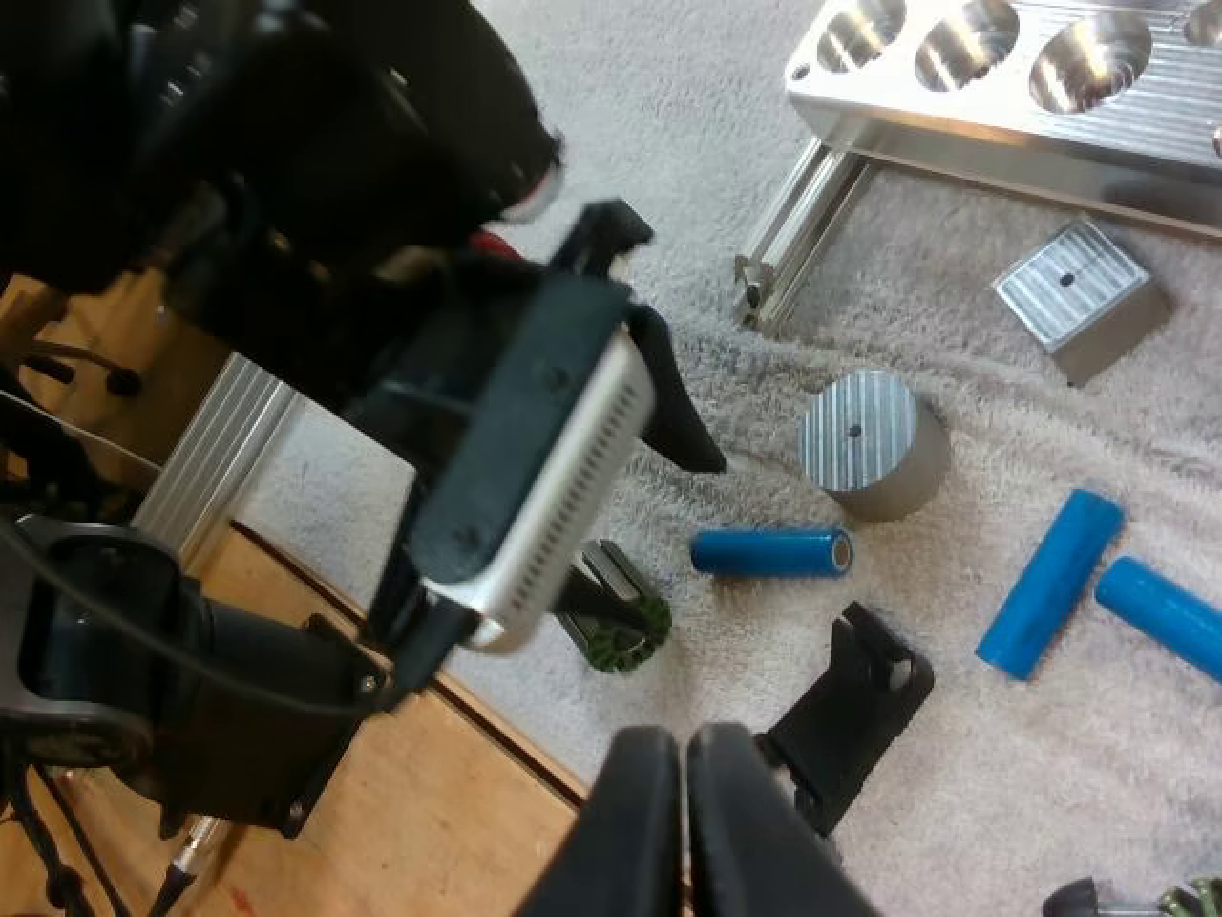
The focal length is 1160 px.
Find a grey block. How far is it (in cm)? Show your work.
Position in the image: (1079, 295)
Edge pixels: (1042, 247), (1128, 349)
Span in pixels = √((1128 − 1042)² + (349 − 247)²) = 133 px
True span ≈ 4.6 cm
Distance = focal length × true span / span in pixels = 1160 × 4.6 / 133 = 40.1 cm
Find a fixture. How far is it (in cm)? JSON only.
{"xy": [993, 77], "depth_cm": 41.9}
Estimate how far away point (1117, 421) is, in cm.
40.1
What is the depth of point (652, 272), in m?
0.581
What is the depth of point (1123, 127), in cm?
37.7
